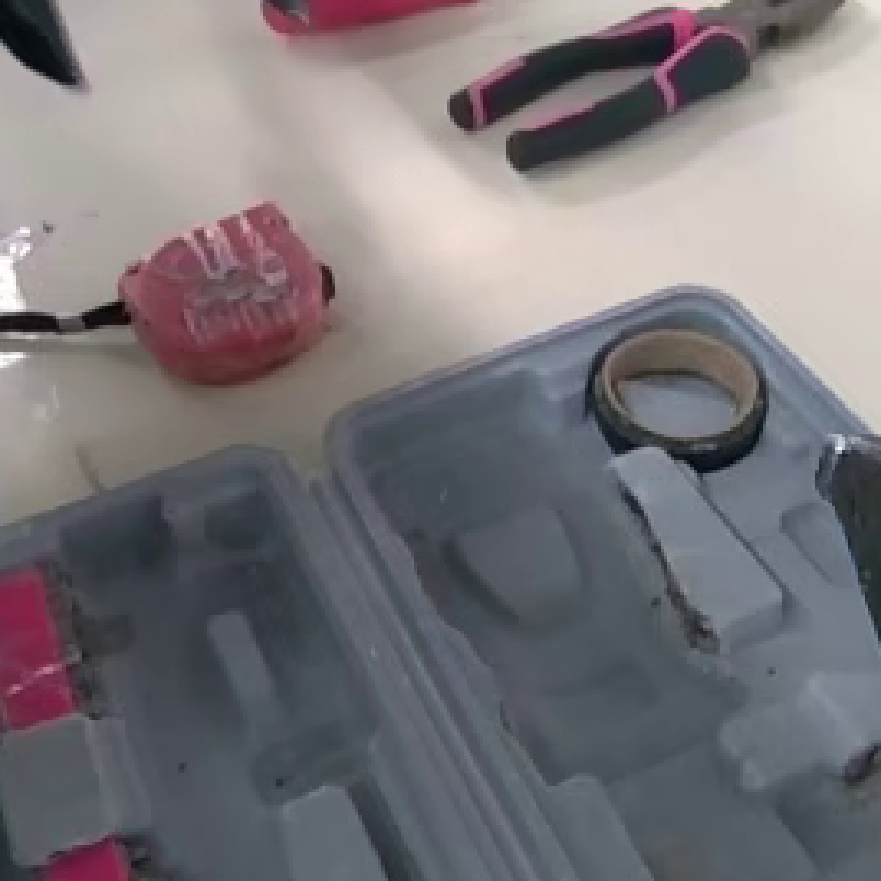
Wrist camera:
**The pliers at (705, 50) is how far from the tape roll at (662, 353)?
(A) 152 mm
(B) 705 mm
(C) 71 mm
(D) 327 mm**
A

